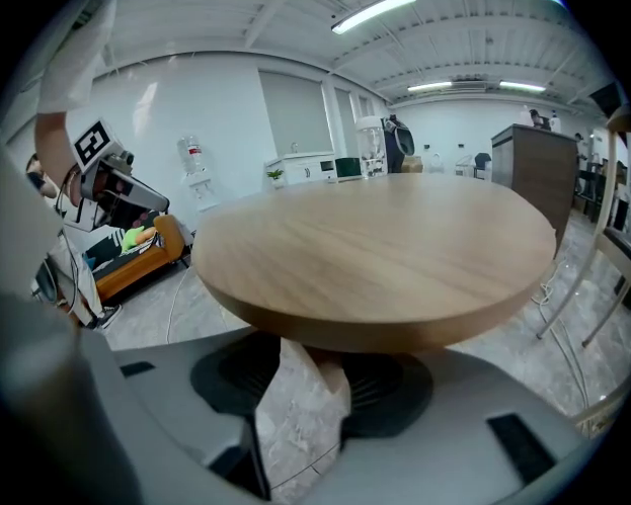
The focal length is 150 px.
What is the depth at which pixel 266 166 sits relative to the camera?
6.453ft

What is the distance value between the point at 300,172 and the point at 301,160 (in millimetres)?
166

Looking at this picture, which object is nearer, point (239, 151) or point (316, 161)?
point (239, 151)

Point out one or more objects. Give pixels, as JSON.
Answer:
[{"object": "tabletop", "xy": [387, 248]}]

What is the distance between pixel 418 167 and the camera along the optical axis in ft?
9.46

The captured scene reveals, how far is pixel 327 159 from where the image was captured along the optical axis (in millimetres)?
2127

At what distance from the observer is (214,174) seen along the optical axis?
61.69 inches

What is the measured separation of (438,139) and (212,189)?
6054mm

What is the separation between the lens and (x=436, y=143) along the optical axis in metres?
3.42

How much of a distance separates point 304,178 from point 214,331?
6.434ft

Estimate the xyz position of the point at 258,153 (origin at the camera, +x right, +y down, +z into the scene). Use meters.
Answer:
(-0.808, -1.412, 1.862)

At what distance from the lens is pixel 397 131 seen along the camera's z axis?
66.45 inches

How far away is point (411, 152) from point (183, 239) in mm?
3325

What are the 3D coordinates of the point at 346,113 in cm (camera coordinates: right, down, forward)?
(77.0, -338.5, 289.4)

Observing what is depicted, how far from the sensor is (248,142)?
1717 mm

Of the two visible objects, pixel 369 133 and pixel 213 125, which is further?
pixel 213 125

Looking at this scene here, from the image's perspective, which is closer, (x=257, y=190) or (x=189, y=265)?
(x=189, y=265)

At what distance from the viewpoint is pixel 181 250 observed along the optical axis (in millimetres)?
1214
